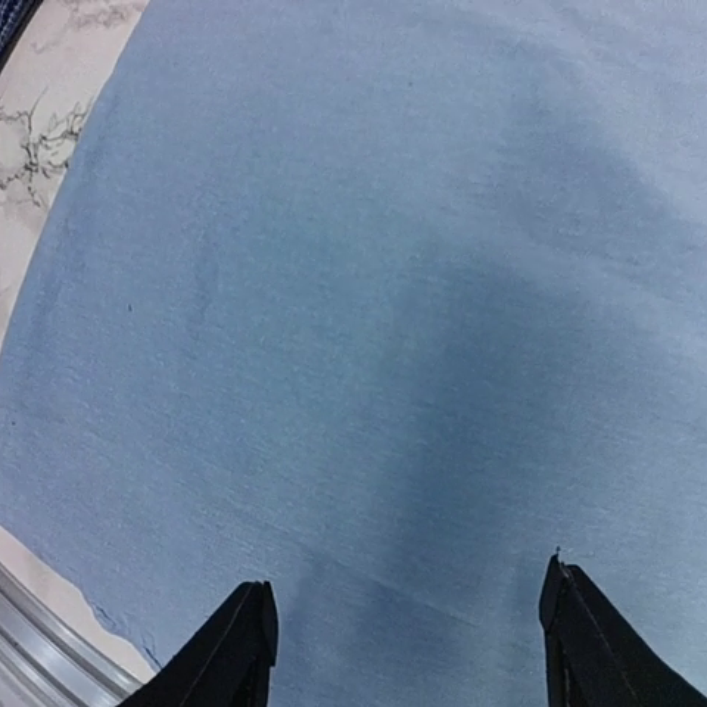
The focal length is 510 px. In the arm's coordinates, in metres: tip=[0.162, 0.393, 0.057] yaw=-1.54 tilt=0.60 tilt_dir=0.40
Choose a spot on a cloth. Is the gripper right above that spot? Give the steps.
Cloth: pixel (419, 295)
Where the gripper would land: (432, 549)
Error right in the image: about -0.003 m
Error up in the image: about 0.071 m
Image right, in the arm's axes = (cos(yaw), sin(yaw)) = (cos(-1.54), sin(-1.54)) = (0.031, -1.000)
Image up, in the arm's axes = (-sin(yaw), cos(yaw)) = (1.000, 0.031)
Move = error right * image right + error up * image up = -0.003 * (0.031, -1.000) + 0.071 * (1.000, 0.031) = (0.071, 0.005) m
Target = tip + move = (0.162, 0.393) + (0.071, 0.005) = (0.233, 0.398) m
Length of the move = sqrt(0.071^2 + 0.005^2) = 0.071 m
Lined up (within 0.02 m)? 0.071 >= 0.02, so no
